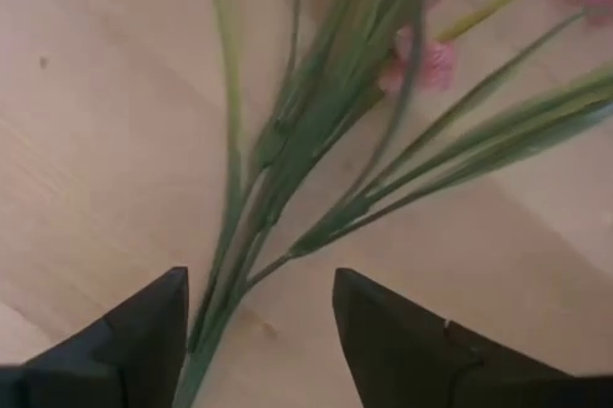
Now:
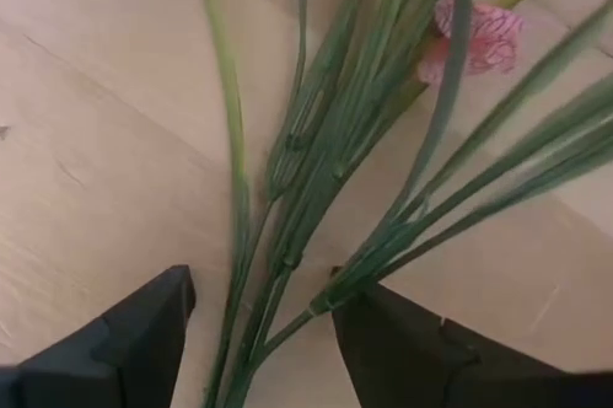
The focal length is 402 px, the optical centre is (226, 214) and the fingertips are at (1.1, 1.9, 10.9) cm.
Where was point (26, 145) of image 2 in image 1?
[62, 74]
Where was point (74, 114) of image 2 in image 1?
[103, 56]
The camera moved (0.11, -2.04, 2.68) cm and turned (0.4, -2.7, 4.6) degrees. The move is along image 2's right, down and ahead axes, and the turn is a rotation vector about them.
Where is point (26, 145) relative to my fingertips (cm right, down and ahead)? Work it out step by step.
Match in image 1: (62, 74)
Lens distortion: small
With the camera's turn undone = (62, 74) rotated by (-0.4, 2.7, -4.6) degrees = (74, 92)
Shift in y = 92 - 145 = -53 px
Pixels from centre = 92 - 214 = -122 px
Depth = (focal length · move down - pixels from centre · move ahead) / shift = (402 · (-2.04) - (-122) · 2.68) / (-53) = (-820.08 - (-326.96)) / (-53) = -493.12 / (-53) = 9.3 cm
Right of the camera = (x - centre x) · depth / focal length = (26 - 226) · 9.3 / 402 = -4.6 cm
Down from the camera = (y - centre y) · depth / focal length = (145 - 214) · 9.3 / 402 = -1.6 cm
From the fingertips = (right, down, depth) - fingertips = (-4.6, -1.6, 9.3) - (1.1, 1.9, 10.9) = (-5.7, -3.5, -1.6) cm
If I closed now, would that point be between the fingertips? no
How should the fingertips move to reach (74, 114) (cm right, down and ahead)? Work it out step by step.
Match in image 1: (103, 56)
Lens distortion: small
With the camera's turn undone = (103, 56) rotated by (-0.4, 2.7, -4.6) degrees = (112, 71)
Shift in y = 71 - 114 = -43 px
Pixels from centre = 71 - 214 = -143 px
Depth = (focal length · move down - pixels from centre · move ahead) / shift = (402 · (-2.04) - (-143) · 2.68) / (-43) = (-820.08 - (-383.24)) / (-43) = -436.84 / (-43) = 10.2 cm
Right of the camera = (x - centre x) · depth / focal length = (74 - 226) · 10.2 / 402 = -3.9 cm
Down from the camera = (y - centre y) · depth / focal length = (114 - 214) · 10.2 / 402 = -2.5 cm
From the fingertips = (right, down, depth) - fingertips = (-3.9, -2.5, 10.2) - (1.1, 1.9, 10.9) = (-5.0, -4.4, -0.7) cm
If I closed now, would that point be between the fingertips? no
